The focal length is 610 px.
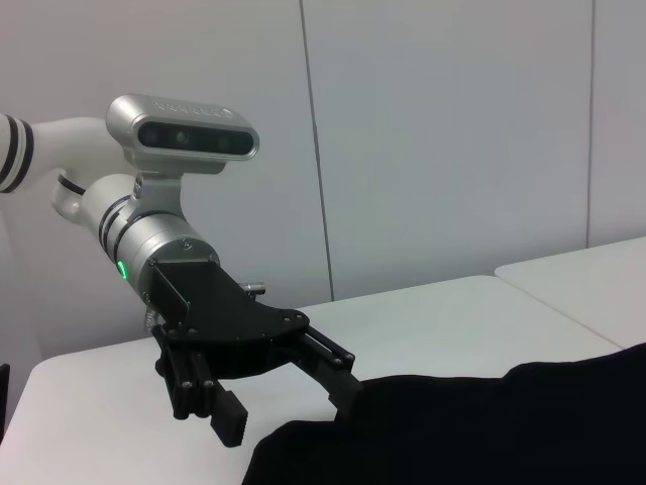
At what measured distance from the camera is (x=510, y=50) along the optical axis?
2.707 ft

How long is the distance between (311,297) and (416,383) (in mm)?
331

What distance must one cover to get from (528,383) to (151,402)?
14.34 inches

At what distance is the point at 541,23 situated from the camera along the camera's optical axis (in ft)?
2.694

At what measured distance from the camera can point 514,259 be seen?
36.58 inches

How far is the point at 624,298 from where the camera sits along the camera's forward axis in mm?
725

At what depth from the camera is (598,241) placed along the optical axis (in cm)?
94.4

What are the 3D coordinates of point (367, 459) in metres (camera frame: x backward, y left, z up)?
(-0.479, -0.030, -0.167)

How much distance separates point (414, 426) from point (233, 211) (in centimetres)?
42.2

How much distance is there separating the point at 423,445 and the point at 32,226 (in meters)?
0.577

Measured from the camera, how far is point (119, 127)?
397 millimetres

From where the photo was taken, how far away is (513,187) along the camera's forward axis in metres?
0.891

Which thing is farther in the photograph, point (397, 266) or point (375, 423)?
point (397, 266)

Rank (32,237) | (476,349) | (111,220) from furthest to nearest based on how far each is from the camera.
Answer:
(32,237)
(476,349)
(111,220)

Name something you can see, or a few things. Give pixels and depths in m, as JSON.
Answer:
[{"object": "pale panelled wall", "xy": [455, 132], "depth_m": 0.849}, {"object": "shirt", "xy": [483, 430], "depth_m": 0.501}]

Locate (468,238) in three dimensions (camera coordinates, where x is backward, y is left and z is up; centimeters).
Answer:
(-90.5, -20.6, 0.8)

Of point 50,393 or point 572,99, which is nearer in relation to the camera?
point 50,393

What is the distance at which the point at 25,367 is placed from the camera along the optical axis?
0.844 meters
